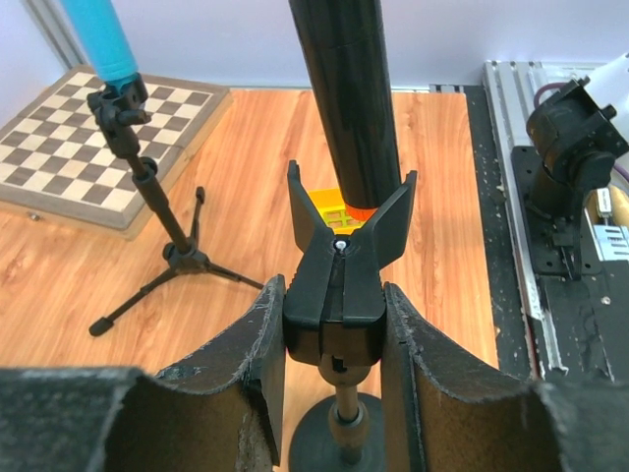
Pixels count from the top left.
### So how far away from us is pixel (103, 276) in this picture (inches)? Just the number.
19.9

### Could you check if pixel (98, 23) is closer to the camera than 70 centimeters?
yes

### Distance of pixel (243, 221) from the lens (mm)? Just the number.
536

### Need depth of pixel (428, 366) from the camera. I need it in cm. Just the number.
7.6

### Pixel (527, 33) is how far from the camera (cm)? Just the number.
64.8

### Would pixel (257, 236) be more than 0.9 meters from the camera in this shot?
no

